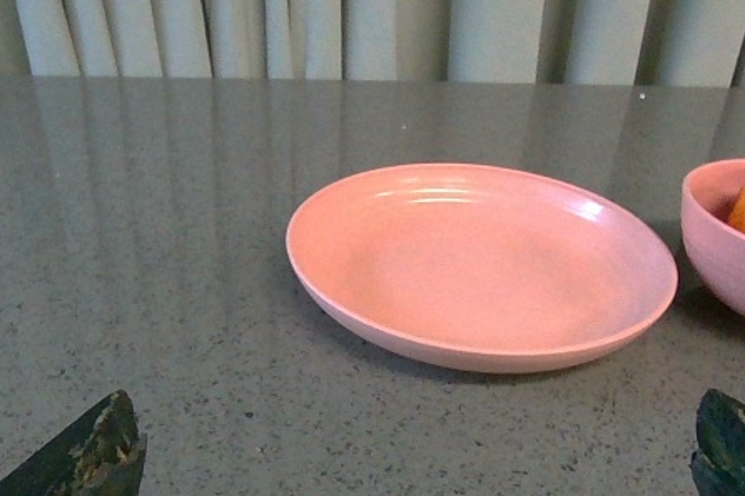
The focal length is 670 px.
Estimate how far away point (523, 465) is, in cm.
24.5
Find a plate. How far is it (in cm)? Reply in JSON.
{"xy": [481, 268], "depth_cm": 36.0}
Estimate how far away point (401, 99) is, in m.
0.66
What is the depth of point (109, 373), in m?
0.29
